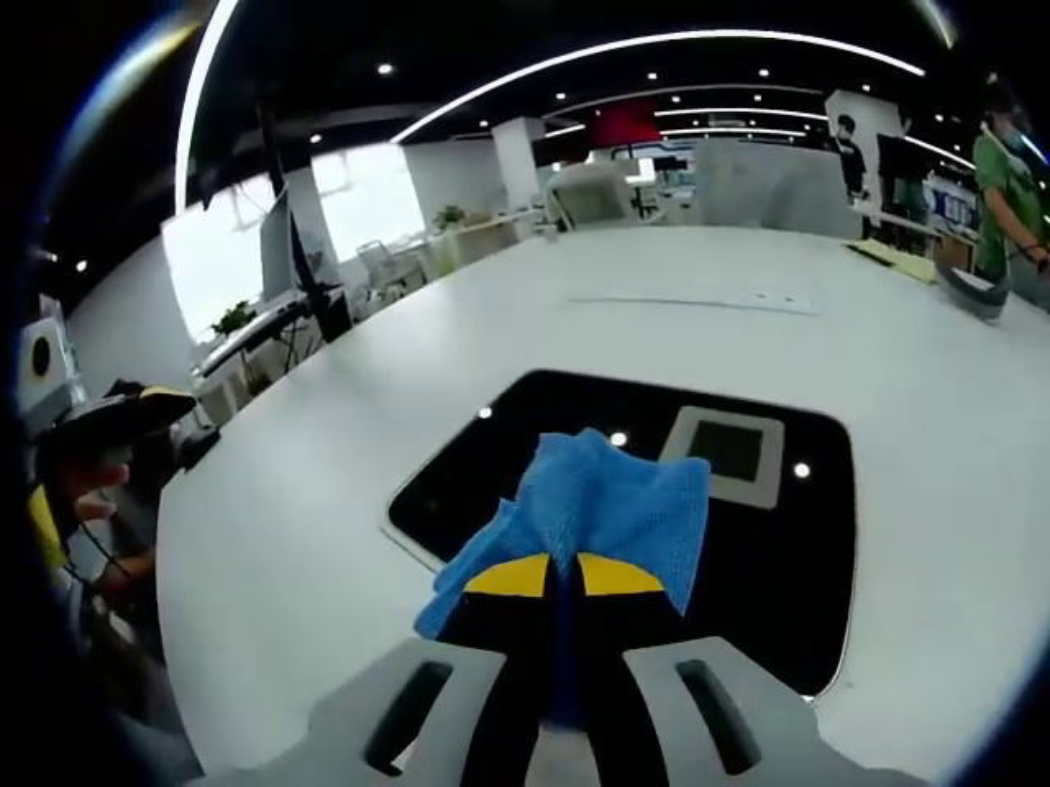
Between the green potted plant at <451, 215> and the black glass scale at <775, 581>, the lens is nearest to the black glass scale.
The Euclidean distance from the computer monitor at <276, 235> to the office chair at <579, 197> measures 146.9 cm.
